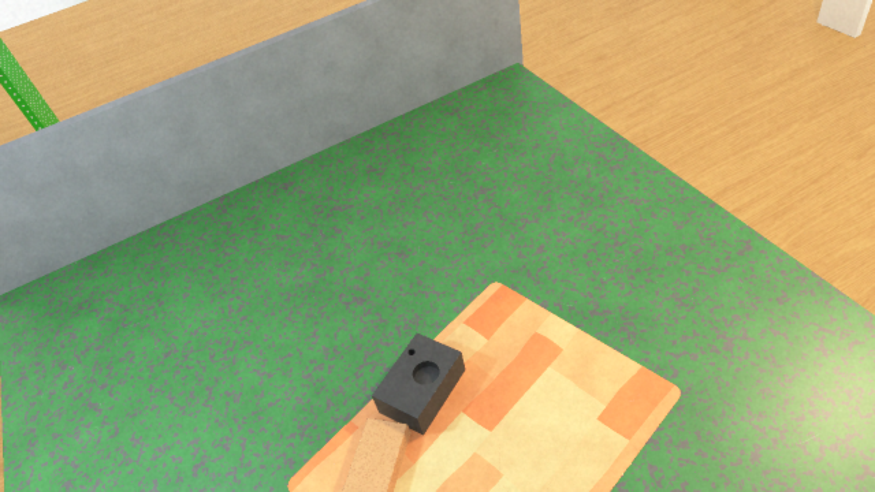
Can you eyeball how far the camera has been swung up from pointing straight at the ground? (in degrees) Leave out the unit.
44
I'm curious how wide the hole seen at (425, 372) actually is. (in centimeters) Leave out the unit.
3.4
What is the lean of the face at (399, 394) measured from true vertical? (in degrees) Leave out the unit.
90
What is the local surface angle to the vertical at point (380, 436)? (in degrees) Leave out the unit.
90
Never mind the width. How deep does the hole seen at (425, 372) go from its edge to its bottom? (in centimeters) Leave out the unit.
1.2
